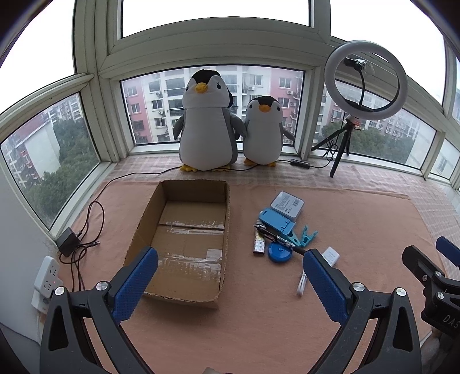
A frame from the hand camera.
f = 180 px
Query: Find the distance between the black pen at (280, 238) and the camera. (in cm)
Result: 33.7
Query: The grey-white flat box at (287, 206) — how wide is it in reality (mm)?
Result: 67
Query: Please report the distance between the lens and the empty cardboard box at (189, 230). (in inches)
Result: 14.7
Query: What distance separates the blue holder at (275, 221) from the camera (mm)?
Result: 375
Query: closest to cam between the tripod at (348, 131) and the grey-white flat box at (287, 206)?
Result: grey-white flat box
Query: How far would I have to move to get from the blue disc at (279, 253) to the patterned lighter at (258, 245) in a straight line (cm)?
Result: 4.4
